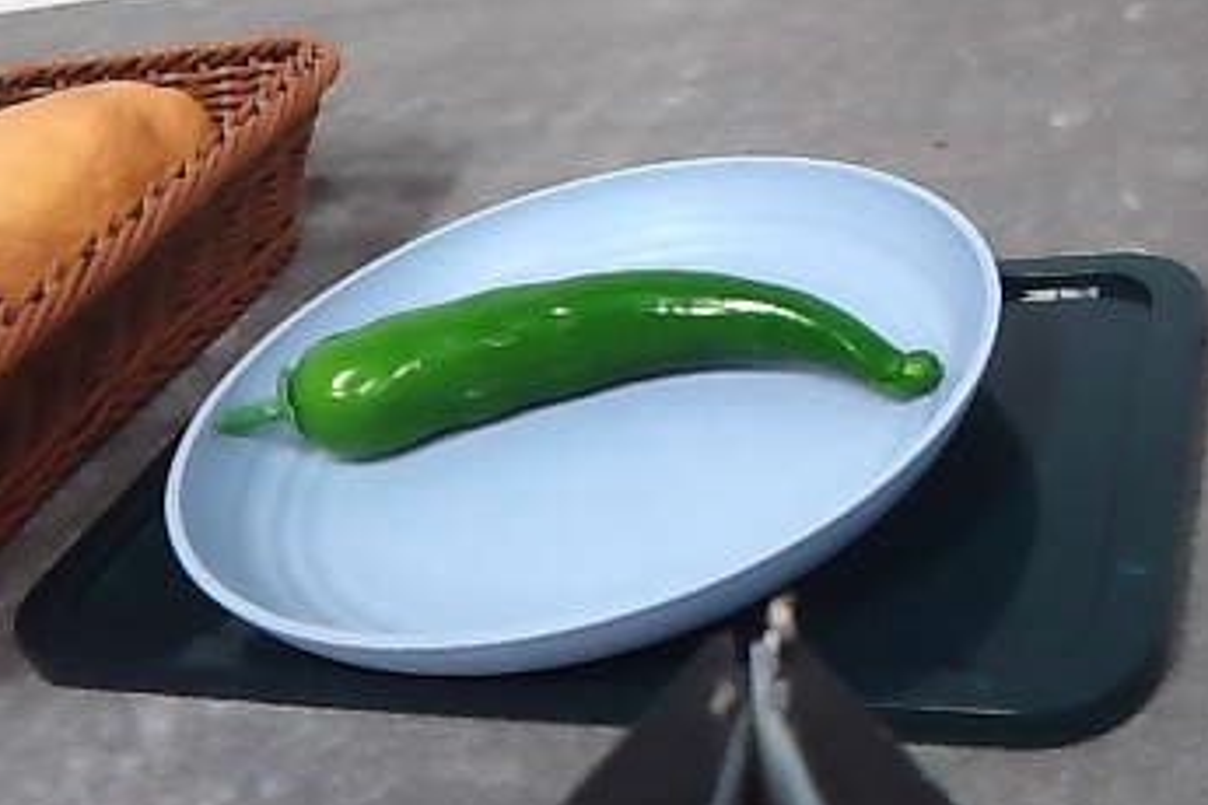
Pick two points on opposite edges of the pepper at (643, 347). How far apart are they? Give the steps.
True size ≈ 14.5 cm
Opposite edges: (278, 388), (862, 323)
Size in the image = sqrt((862 - 278)^2 + (388 - 323)^2) = 588 px
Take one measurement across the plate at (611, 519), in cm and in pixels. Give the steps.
True size ≈ 19.1 cm
Opposite edges: (179, 555), (996, 283)
Size in the image = sqrt((996 - 179)^2 + (555 - 283)^2) = 861 px
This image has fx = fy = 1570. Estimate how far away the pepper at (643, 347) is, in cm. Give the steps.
Depth = focal length * true size / size in the image = 1570 * 14.5 / 588 = 38.7 cm
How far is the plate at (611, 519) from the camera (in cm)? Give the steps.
Depth = focal length * true size / size in the image = 1570 * 19.1 / 861 = 34.8 cm
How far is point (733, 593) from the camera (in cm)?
30.1
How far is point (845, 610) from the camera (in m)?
0.321
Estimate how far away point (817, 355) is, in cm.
38.0
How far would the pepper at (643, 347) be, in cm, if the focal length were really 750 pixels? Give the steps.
Depth = focal length * true size / size in the image = 750 * 14.5 / 588 = 18.5 cm
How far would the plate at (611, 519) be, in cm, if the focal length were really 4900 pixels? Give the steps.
Depth = focal length * true size / size in the image = 4900 * 19.1 / 861 = 108.7 cm
